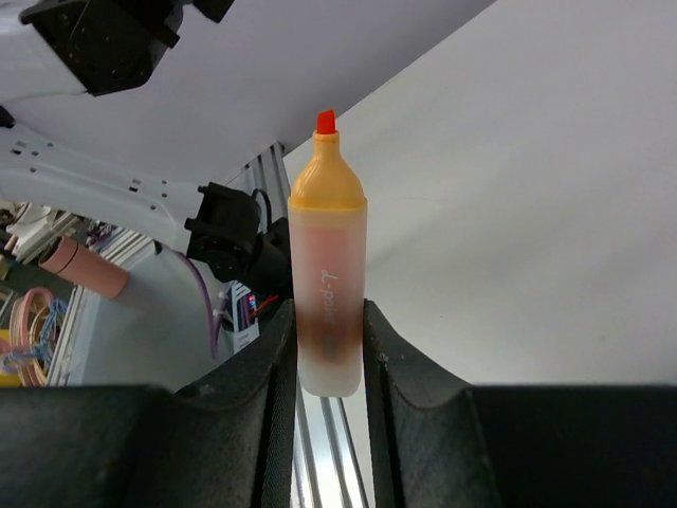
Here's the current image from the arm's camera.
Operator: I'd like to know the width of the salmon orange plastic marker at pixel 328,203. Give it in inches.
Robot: Around 0.9 in, I'd say.
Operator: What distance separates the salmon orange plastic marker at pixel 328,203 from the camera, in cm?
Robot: It's roughly 11.5 cm from the lens.
